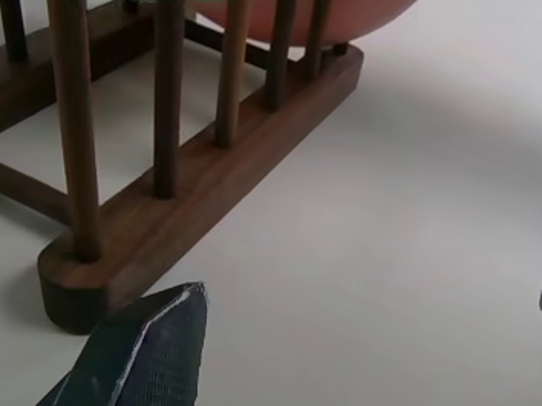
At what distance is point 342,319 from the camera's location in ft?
0.640

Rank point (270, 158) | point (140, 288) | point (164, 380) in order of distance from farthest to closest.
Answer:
point (270, 158) → point (140, 288) → point (164, 380)

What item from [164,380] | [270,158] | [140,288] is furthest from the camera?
[270,158]

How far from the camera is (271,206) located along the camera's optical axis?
237 millimetres

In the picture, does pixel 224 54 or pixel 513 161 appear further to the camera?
pixel 513 161

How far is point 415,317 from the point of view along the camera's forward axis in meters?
0.199

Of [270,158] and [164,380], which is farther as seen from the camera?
[270,158]

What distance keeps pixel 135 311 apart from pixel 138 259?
0.341 feet

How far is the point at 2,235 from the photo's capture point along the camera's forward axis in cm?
20.6

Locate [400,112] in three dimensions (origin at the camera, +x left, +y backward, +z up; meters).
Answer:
(-0.067, -0.311, 0.046)

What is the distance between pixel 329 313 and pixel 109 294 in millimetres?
69

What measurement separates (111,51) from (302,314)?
17.0 centimetres

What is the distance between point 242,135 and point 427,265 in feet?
0.287

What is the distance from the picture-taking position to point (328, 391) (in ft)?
0.560

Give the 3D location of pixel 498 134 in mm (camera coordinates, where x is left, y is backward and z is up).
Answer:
(-118, -310, 36)

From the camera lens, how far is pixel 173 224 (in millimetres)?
199

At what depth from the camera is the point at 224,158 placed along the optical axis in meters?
0.229

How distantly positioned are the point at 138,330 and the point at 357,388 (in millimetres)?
112

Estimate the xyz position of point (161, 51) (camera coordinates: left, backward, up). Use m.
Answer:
(0.030, -0.177, 0.042)

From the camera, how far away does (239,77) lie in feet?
0.712

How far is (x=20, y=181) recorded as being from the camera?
0.210 m

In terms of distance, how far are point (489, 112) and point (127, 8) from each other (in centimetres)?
19.5

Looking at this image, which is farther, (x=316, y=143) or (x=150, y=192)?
(x=316, y=143)
